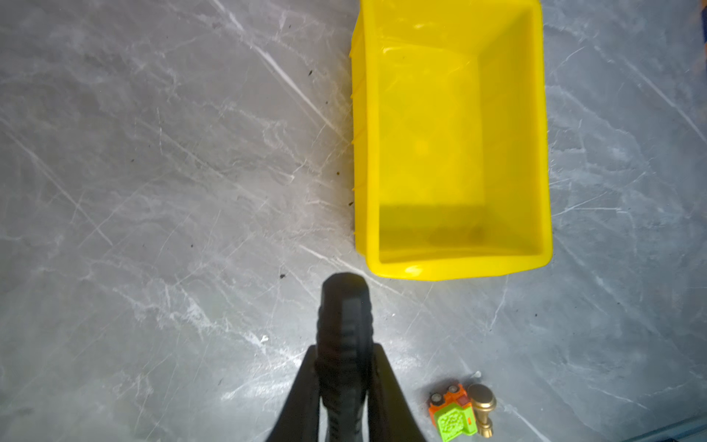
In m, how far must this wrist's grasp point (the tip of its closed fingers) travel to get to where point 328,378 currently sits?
0.02

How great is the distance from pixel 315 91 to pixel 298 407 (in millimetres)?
265

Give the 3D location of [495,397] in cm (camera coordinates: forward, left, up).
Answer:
(29.7, -17.7, -20.3)

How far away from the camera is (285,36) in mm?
259

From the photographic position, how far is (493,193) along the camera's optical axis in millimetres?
282

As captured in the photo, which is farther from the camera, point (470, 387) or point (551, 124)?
point (551, 124)

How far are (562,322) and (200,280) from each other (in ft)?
1.42

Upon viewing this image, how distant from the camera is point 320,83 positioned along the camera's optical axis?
10.41 inches

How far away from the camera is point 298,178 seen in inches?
10.08

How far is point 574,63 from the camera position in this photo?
0.34 meters

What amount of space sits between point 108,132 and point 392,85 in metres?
0.28

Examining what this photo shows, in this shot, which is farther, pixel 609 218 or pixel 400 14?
pixel 609 218

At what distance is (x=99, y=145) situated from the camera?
0.22 metres

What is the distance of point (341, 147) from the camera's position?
26.7 cm

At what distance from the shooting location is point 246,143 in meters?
0.25

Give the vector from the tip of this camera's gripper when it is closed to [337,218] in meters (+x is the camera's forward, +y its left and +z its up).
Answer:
(0.169, 0.011, 0.050)

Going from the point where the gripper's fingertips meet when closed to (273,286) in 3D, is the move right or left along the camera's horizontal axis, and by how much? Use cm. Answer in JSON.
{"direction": "left", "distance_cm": 7.4}

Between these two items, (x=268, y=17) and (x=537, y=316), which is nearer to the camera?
(x=268, y=17)

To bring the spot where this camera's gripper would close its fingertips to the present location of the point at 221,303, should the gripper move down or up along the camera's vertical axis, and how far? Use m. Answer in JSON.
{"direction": "down", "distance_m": 0.026}

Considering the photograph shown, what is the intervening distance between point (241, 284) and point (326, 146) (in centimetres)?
15.7

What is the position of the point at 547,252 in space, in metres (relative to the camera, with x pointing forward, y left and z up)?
(0.227, -0.183, -0.030)

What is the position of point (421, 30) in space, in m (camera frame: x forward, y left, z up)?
(0.259, -0.077, 0.184)

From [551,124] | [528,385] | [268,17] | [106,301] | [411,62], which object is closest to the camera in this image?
[106,301]

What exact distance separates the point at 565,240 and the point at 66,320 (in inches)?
21.46

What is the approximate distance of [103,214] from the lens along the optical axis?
0.22m

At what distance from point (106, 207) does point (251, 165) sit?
128mm

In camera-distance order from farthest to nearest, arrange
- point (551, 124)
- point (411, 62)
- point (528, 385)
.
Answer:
1. point (551, 124)
2. point (528, 385)
3. point (411, 62)
